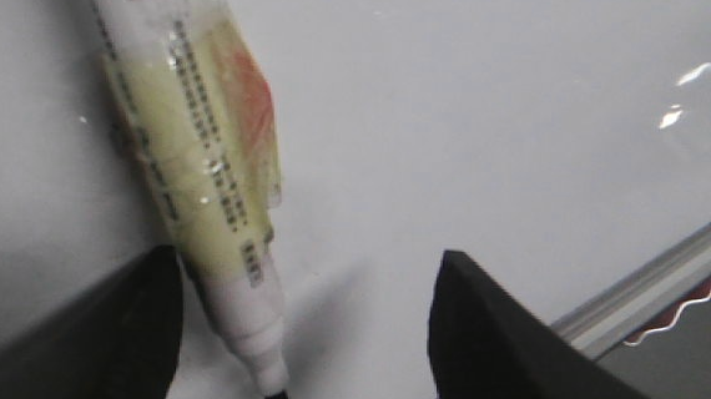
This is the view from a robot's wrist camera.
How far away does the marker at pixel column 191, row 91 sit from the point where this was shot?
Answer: about 10.2 cm
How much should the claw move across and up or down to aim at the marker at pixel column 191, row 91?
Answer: left 2.0 cm, up 4.0 cm
